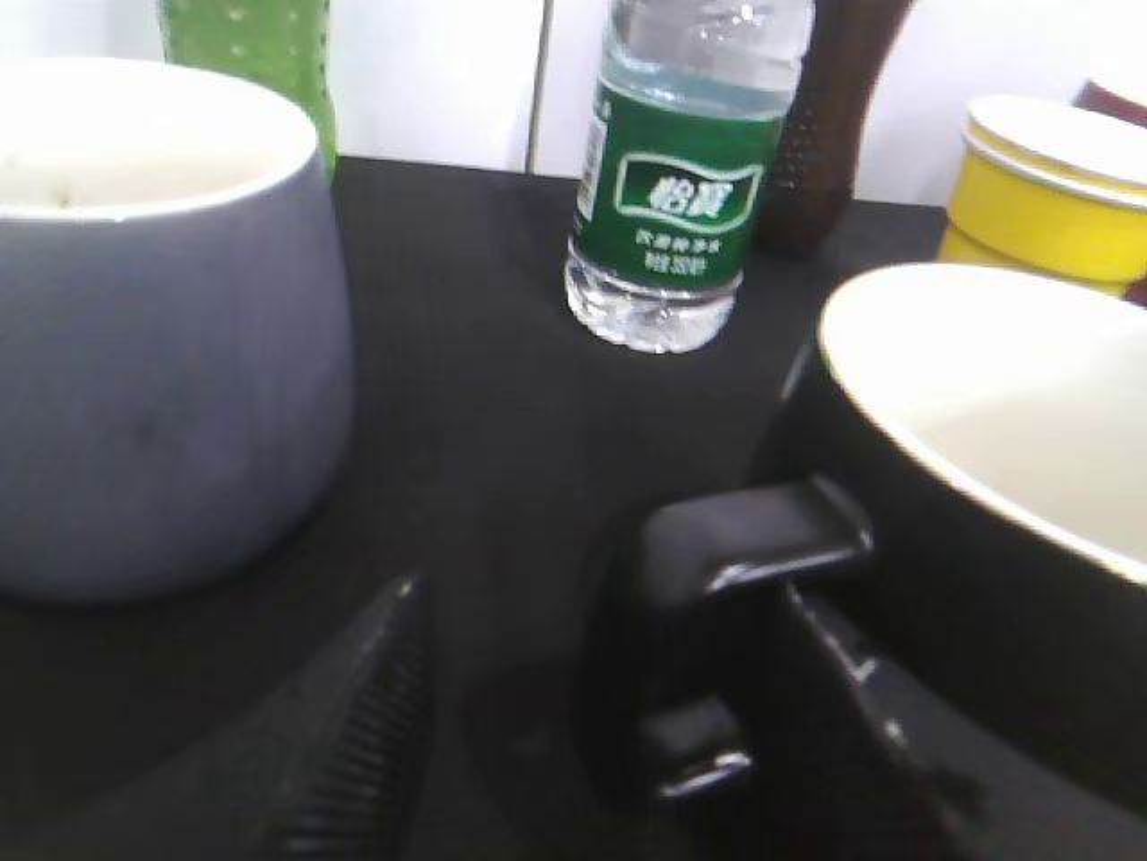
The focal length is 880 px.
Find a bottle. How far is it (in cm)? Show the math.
Location: (699, 79)
Endpoints: (588, 152), (761, 182)
Apparent span = √((761 − 588)² + (182 − 152)²) = 176 px
Physical span ≈ 5.3 cm
Depth = focal length × physical span ÷ apparent span = 880 × 5.3 ÷ 176 = 26.5 cm
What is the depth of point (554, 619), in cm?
18.4
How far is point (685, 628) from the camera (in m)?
0.111
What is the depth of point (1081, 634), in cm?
9.9
